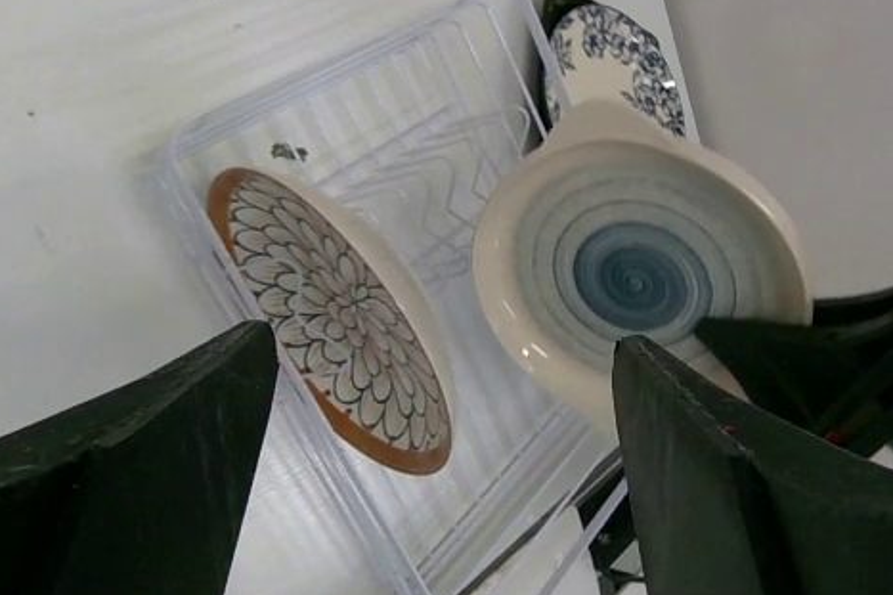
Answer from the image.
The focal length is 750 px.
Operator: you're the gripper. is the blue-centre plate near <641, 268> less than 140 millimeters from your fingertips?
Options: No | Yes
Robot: No
